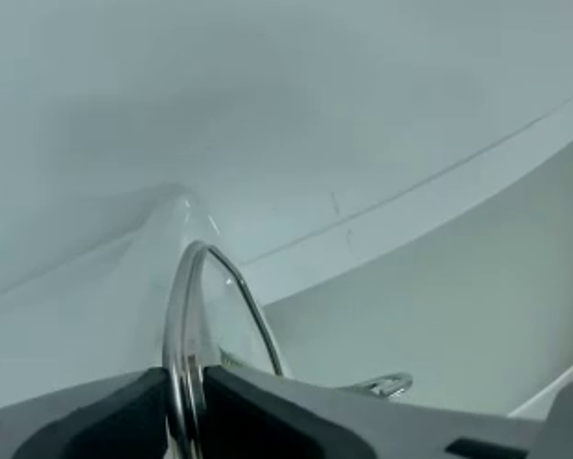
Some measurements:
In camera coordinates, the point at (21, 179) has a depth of 0.342 meters.
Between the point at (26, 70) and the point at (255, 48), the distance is 0.392 meters.
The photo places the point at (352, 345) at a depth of 0.813 meters.
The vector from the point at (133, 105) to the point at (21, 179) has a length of 0.259 meters.
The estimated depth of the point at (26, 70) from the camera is 0.296 meters.
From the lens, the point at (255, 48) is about 0.390 meters away.
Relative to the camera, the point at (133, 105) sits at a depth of 0.367 meters.
